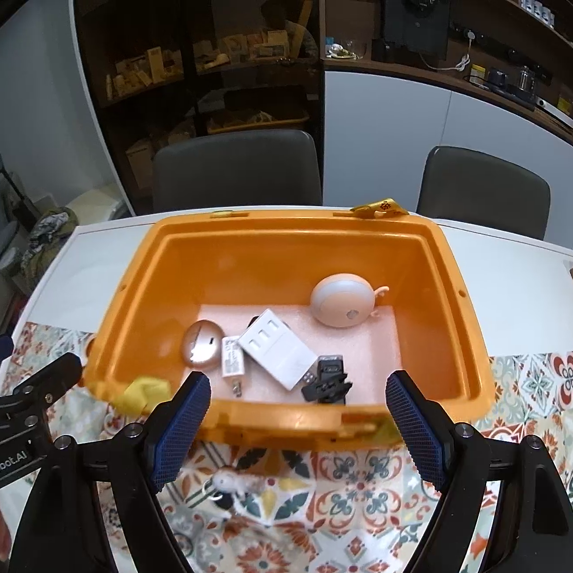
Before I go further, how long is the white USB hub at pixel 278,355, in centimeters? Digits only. 7.5
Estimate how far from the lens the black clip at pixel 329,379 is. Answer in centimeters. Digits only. 25.6
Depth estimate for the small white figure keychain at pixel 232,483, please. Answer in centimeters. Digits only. 21.5
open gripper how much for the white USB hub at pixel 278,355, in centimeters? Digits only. 4.8
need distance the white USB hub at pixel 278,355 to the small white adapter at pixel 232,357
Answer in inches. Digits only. 1.9
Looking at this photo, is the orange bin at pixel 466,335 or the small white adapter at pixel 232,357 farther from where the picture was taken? small white adapter
